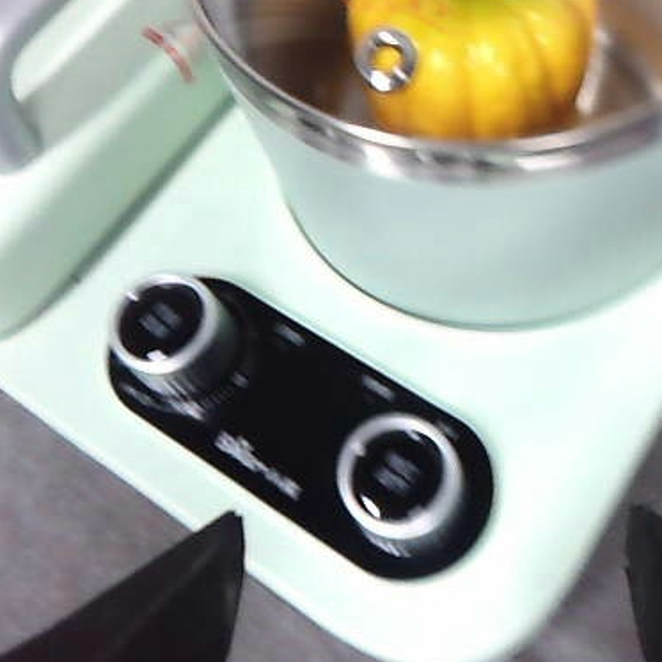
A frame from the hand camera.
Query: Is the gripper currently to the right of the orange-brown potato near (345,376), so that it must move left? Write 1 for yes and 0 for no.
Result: not found
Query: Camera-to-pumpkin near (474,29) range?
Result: 22.6 cm
